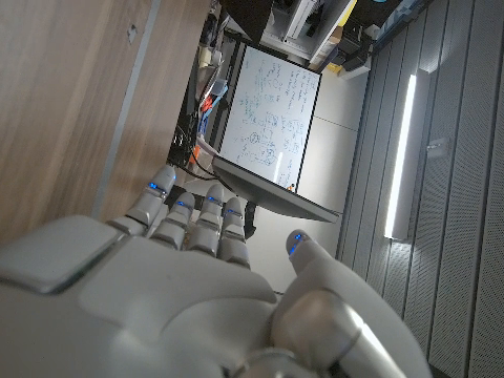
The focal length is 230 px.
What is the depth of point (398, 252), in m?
1.711
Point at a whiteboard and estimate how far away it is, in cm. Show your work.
Position in the image: (265, 140)
Edges: (231, 107), (308, 127)
Size in the image = sqrt((308 - 231)^2 + (127 - 107)^2) = 80 px
Actual size ≈ 72.8 cm
Depth = focal length * actual size / size in the image = 230 * 72.8 / 80 = 209.3 cm
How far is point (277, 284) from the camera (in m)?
2.433
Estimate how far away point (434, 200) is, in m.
1.522
